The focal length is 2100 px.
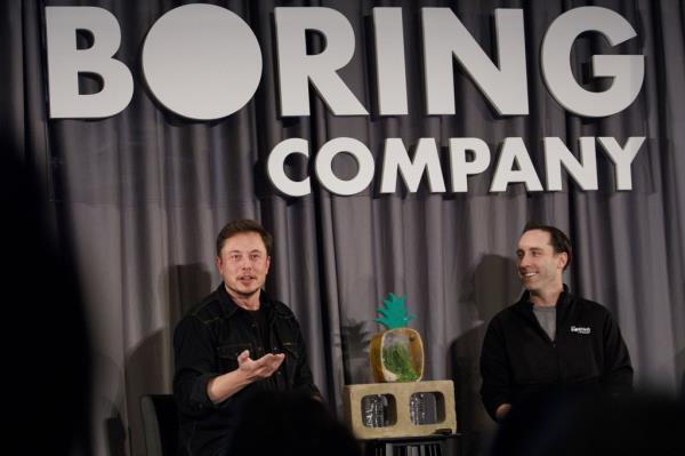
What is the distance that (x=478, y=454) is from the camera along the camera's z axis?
977 centimetres

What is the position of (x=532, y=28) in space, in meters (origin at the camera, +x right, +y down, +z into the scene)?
(0.93, -0.98, 10.29)

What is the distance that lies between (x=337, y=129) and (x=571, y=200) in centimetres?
127

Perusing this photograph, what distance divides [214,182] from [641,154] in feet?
7.36

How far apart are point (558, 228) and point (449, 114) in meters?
0.76

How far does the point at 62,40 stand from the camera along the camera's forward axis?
921 cm

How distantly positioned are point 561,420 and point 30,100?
7656 mm

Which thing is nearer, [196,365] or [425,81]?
[196,365]

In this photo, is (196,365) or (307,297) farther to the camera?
(307,297)

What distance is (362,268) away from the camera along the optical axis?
9617 millimetres

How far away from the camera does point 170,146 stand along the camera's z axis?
31.0 feet

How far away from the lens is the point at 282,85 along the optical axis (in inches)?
376

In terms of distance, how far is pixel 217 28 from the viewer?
375 inches

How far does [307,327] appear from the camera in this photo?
30.9 feet

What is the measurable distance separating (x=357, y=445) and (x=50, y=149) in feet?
24.3

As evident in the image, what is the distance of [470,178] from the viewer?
10.0 metres

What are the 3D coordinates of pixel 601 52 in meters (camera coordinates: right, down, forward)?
(1.27, -0.86, 10.31)

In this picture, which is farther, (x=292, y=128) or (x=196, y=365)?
(x=292, y=128)

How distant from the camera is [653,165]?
10406mm

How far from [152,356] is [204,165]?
901 mm

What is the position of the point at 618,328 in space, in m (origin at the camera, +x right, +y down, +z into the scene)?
(1.20, 0.44, 9.13)
